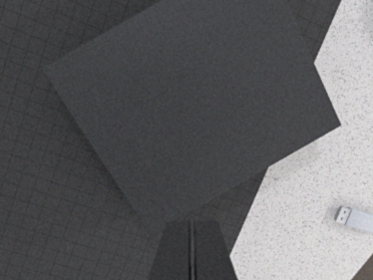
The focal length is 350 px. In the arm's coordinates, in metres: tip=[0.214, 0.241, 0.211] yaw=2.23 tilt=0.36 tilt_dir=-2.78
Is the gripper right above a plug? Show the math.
Plug: pixel (359, 219)
Where the gripper would land: (172, 155)
Error right in the image ≈ 0.161 m
Error up in the image ≈ -0.073 m
Image right, in the arm's axes = (cos(yaw), sin(yaw)) = (cos(2.23), sin(2.23)) = (-0.612, 0.790)
Image up, in the arm's axes = (-sin(yaw), cos(yaw)) = (-0.790, -0.612)
Move = error right × image right + error up × image up = 0.161 × (-0.612, 0.790) + (-0.073) × (-0.790, -0.612) = (-0.041, 0.172) m
Target = tip + move = (0.214, 0.241) + (-0.041, 0.172) = (0.173, 0.413) m
Length of the move = √((-0.041)² + 0.172²) = 0.177 m
Lined up (within 0.02 m)? 0.177 ≥ 0.02, so no
